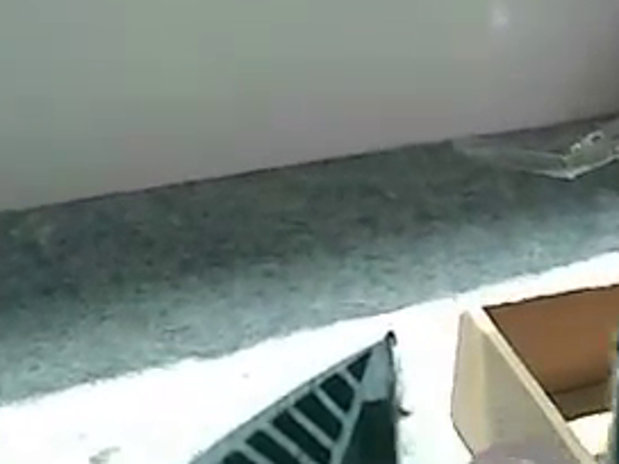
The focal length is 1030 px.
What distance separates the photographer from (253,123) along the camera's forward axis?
20.84 inches

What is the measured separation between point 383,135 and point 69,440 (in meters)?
0.26

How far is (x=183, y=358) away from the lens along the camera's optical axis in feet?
1.34

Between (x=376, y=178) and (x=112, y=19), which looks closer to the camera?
(x=112, y=19)

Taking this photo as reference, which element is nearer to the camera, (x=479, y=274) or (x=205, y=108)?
(x=479, y=274)

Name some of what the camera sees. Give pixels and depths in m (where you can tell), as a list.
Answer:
- crumpled plastic bag (615, 142): 0.576 m
- cardboard box (510, 351)

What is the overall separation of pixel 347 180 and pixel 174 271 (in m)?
0.12

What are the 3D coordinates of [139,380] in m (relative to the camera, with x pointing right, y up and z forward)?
(-0.062, -0.055, 0.395)

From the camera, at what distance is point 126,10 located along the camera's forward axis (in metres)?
0.48

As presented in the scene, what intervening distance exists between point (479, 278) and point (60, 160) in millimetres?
202

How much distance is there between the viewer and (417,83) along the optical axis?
21.99 inches

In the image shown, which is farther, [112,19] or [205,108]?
[205,108]

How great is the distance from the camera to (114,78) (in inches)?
19.26

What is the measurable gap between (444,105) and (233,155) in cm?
12.5

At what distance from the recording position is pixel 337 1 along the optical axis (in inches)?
20.30

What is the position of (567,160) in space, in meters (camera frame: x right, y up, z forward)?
(0.145, 0.040, 0.566)

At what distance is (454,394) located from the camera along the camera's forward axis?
37.2 cm

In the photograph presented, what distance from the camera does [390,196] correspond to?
0.52m
